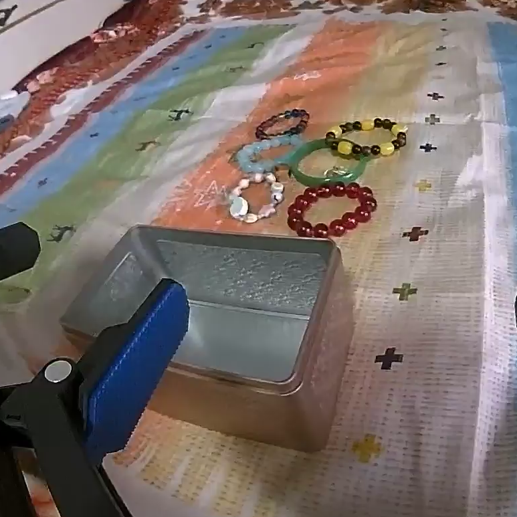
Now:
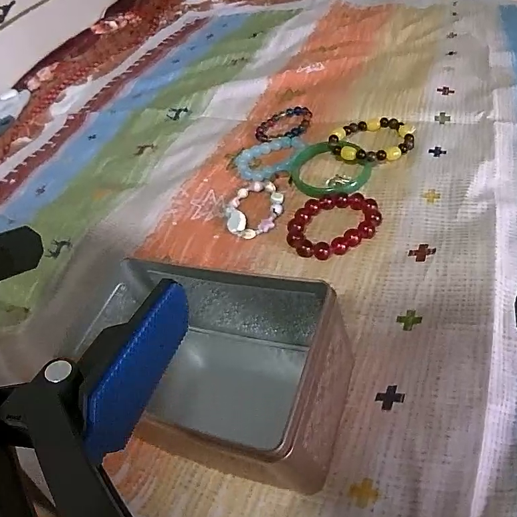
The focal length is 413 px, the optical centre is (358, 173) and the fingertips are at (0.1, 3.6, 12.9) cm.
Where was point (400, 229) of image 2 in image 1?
[394, 214]
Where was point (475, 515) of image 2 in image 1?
[477, 470]
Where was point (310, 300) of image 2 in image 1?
[316, 262]
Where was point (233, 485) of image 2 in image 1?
[235, 447]
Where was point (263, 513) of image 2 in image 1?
[265, 474]
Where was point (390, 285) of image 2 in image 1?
[385, 262]
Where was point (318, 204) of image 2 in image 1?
[317, 193]
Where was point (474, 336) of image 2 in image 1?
[467, 304]
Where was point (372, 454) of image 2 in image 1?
[373, 411]
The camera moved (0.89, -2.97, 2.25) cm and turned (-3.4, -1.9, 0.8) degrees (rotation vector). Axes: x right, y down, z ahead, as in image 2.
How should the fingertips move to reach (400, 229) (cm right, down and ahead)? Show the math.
Same point in image 1: (394, 214)
Lens distortion: small
Without the rotation = (394, 214) rotated by (3.4, 1.9, -0.8) degrees = (408, 189)
Disparity in y = 189 − 229 = -40 px
Pixels from centre = 189 − 173 = 16 px
Depth = (focal length × move down − pixels from centre × move ahead) ÷ disparity = (413 × (-2.97) − 16 × 2.25) ÷ (-40) = (-1226.61 − 36) ÷ (-40) = -1262.61 ÷ (-40) = 31.6 cm
Right of the camera = (x − centre x) × depth ÷ focal length = (400 − 358) × 31.6 ÷ 413 = 3.2 cm
Down from the camera = (y − centre y) × depth ÷ focal length = (229 − 173) × 31.6 ÷ 413 = 4.3 cm
Offset = (right, down, depth) − fingertips = (3.2, 4.3, 31.6) − (0.1, 3.6, 12.9) = (3.1, 0.7, 18.7) cm
Between the fingers? no
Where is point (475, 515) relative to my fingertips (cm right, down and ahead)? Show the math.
Same point in image 1: (477, 470)
Lens distortion: too large to triangulate
Depth by eye ≈ 14.1 cm
Right of the camera ≈ 5.7 cm
Down from the camera ≈ 16.5 cm
Offset = (right, down, depth) − fingertips = (5.7, 16.5, 14.1) − (0.1, 3.6, 12.9) = (5.6, 12.9, 1.2) cm
Between the fingers? no
